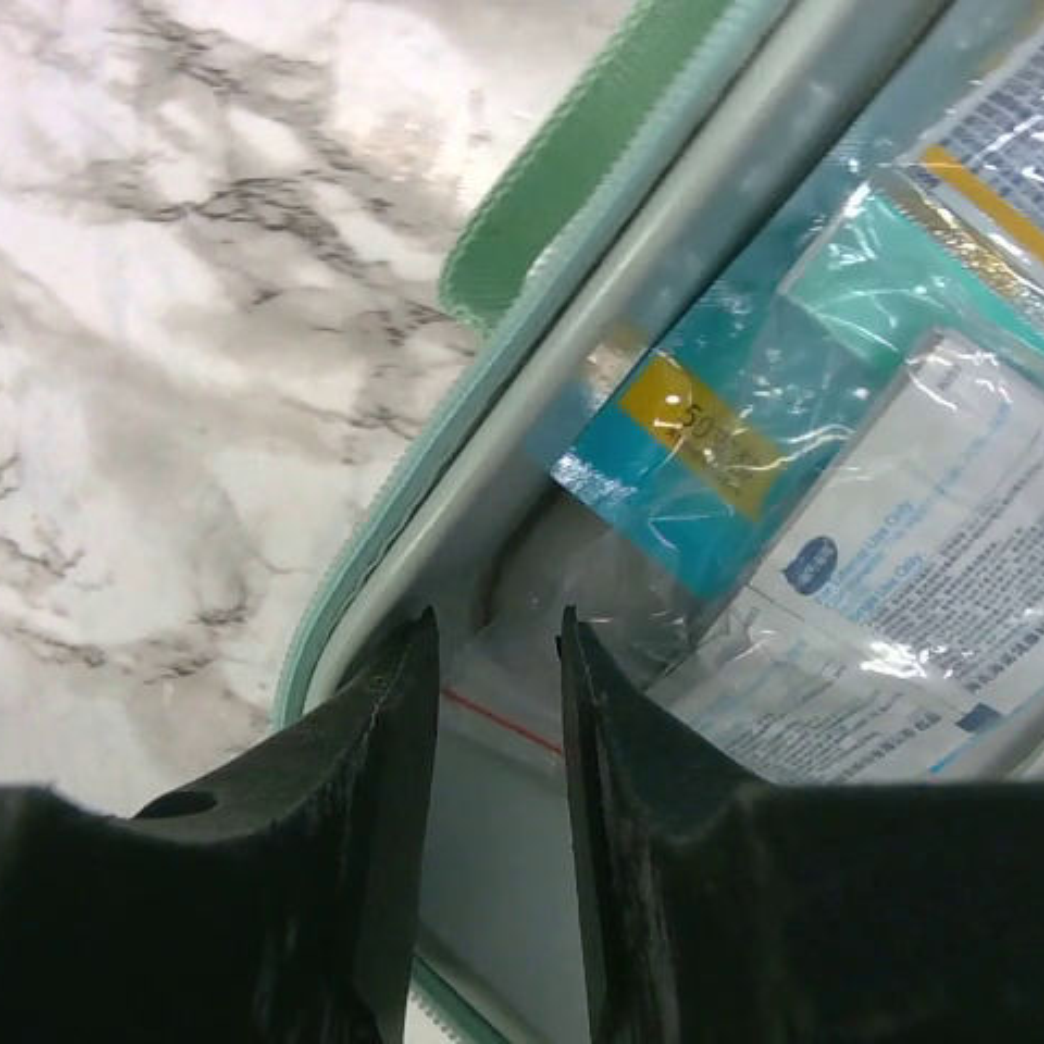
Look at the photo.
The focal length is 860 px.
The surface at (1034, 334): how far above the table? Relative to the table, the height of the surface at (1034, 334) is 4.6 cm.
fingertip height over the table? The tool tip's height over the table is 5.1 cm.
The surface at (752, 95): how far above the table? Measured up from the table, the surface at (752, 95) is at 7.6 cm.
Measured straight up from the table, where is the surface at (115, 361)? Measured up from the table, the surface at (115, 361) is at 0.0 cm.
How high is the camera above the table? The camera is 18.5 cm above the table.
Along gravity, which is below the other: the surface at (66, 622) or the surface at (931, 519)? The one that's lower is the surface at (66, 622).
